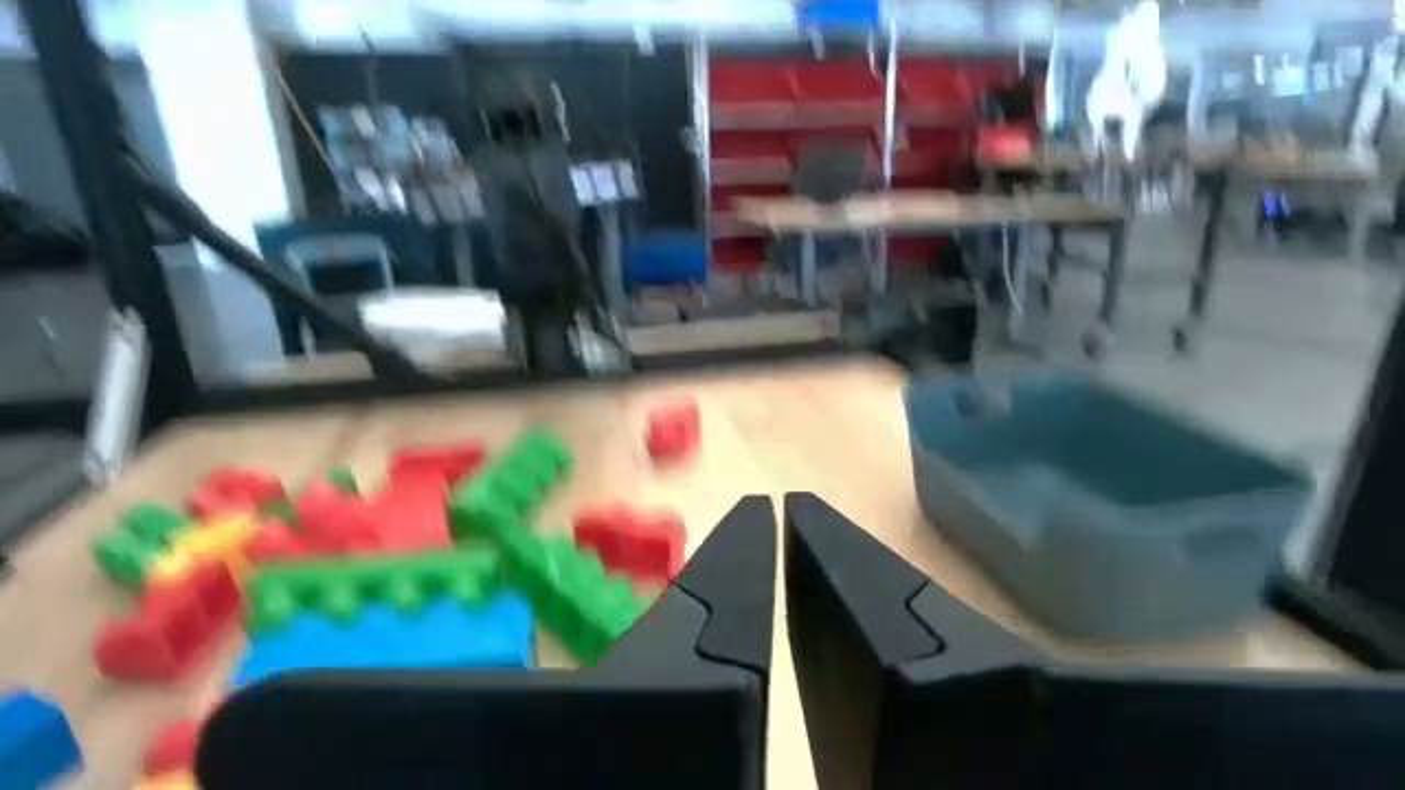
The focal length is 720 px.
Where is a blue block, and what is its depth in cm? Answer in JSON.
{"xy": [451, 635], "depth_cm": 33.4}
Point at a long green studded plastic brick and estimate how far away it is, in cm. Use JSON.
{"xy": [330, 584], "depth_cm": 37.5}
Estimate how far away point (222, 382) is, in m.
0.732
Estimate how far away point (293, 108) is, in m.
3.818
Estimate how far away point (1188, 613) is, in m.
0.339
